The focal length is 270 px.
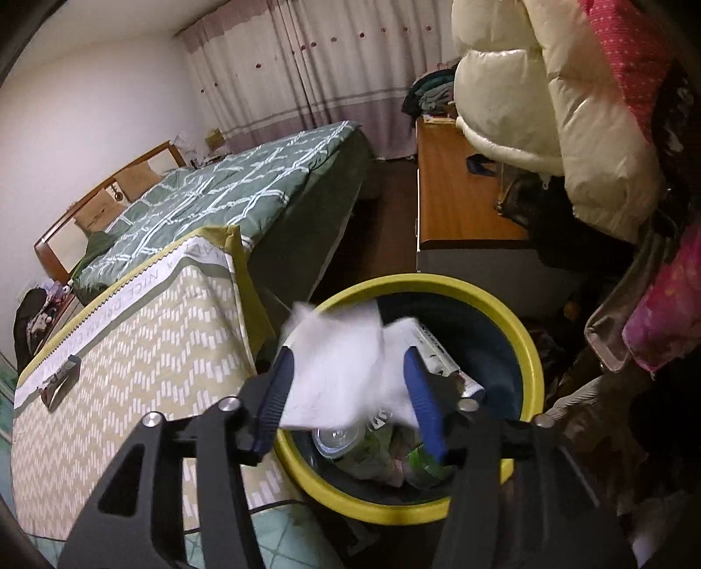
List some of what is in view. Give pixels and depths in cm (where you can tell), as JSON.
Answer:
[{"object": "zigzag-patterned mattress", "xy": [131, 372], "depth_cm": 20.4}, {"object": "white paper towel", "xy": [337, 367]}, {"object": "yellow-rimmed trash bin", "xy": [532, 349], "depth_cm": 18.3}]

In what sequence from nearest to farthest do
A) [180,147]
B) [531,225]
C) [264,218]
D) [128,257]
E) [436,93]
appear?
1. [531,225]
2. [264,218]
3. [128,257]
4. [436,93]
5. [180,147]

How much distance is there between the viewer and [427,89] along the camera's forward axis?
156.3cm

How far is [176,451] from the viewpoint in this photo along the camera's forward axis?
2.29 inches

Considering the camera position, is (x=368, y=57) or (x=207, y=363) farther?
(x=368, y=57)

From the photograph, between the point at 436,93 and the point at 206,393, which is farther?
the point at 436,93

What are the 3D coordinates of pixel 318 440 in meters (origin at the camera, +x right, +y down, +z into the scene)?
(-0.027, 0.143, 0.221)

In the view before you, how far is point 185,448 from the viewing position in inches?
2.37

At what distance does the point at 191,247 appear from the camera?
0.32m

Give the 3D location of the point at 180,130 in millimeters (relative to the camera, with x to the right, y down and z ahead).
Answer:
(-1999, -1885, 2351)

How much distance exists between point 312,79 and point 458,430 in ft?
10.04

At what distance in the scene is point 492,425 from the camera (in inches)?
2.47

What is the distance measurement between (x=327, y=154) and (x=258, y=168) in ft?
1.30

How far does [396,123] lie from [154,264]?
8.755 ft

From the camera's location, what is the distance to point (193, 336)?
22.2 cm

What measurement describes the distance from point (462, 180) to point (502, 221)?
25.5cm

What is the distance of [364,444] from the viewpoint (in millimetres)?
214

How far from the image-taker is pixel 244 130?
2665 mm
